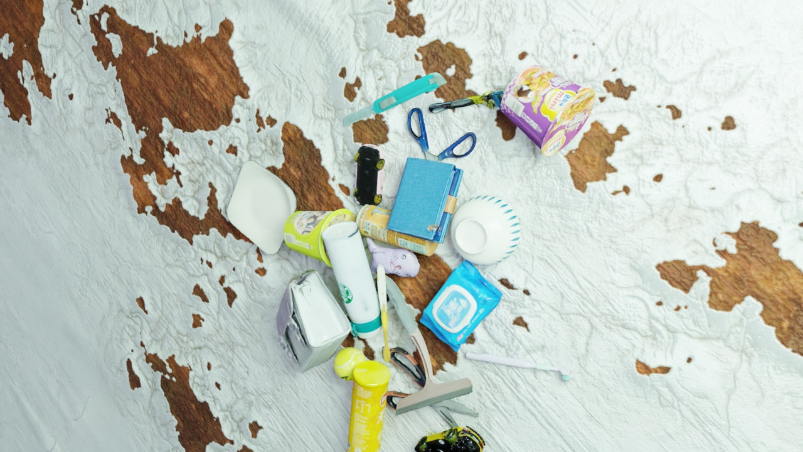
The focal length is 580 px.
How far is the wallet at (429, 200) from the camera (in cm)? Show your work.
Edge pixels: (435, 161), (415, 236)
Real span across the line of sight: about 13.2 cm
Span in pixels = sqrt((435 - 415)^2 + (236 - 161)^2) = 78 px
Distance from the camera = focal length * real span / span in pixels = 580 * 13.2 / 78 = 98.2 cm
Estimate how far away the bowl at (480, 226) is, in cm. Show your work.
Edge pixels: (449, 230), (520, 230)
Real span across the line of sight: about 11.6 cm
Span in pixels = 520 - 449 = 71 px
Distance from the camera = focal length * real span / span in pixels = 580 * 11.6 / 71 = 94.8 cm
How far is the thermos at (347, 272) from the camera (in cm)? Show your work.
Edge pixels: (336, 223), (374, 335)
Real span across the line of sight: about 21.8 cm
Span in pixels = sqrt((374 - 336)^2 + (335 - 223)^2) = 118 px
Distance from the camera = focal length * real span / span in pixels = 580 * 21.8 / 118 = 107.2 cm
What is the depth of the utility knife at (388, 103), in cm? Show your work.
Edge pixels: (343, 121), (443, 76)
Real span across the line of sight: about 19.3 cm
Span in pixels = sqrt((443 - 343)^2 + (121 - 76)^2) = 110 px
Distance from the camera = focal length * real span / span in pixels = 580 * 19.3 / 110 = 101.8 cm
